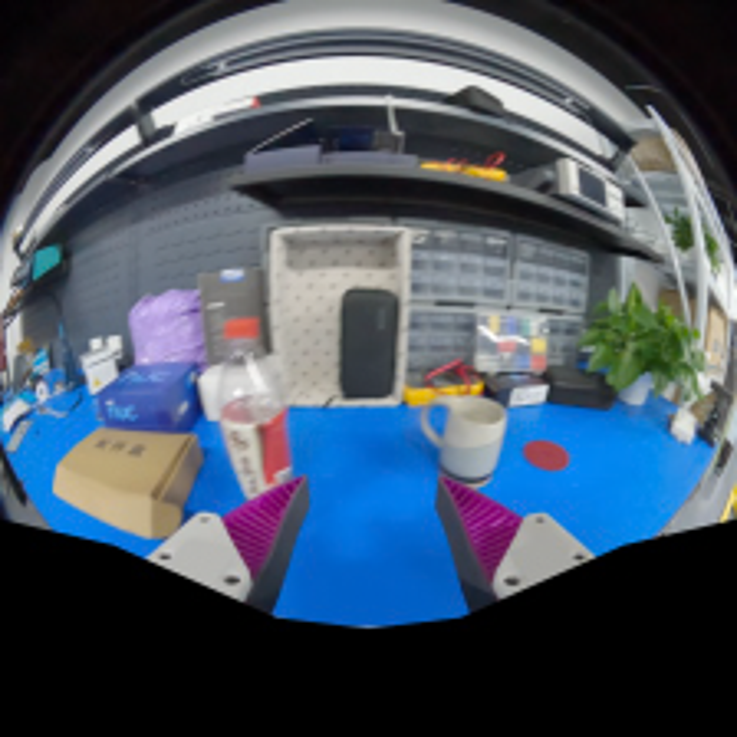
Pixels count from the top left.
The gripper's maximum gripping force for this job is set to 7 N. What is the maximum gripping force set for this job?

7 N

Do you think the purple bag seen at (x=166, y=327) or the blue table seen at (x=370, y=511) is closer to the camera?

The blue table.

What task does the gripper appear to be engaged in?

Approaching tabletop items, possibly to grasp one

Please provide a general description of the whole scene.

An open two-jaw gripper faces a blue work surface holding a bottle, a mug, boxes and a potted plant. Behind these stand a pale tray with a dark case in it and several clear storage drawers. Shelves holding assorted equipment run above the work surface.

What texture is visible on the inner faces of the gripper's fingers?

Parallel ridges

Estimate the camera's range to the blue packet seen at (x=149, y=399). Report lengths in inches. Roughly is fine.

Approx. 14 in.

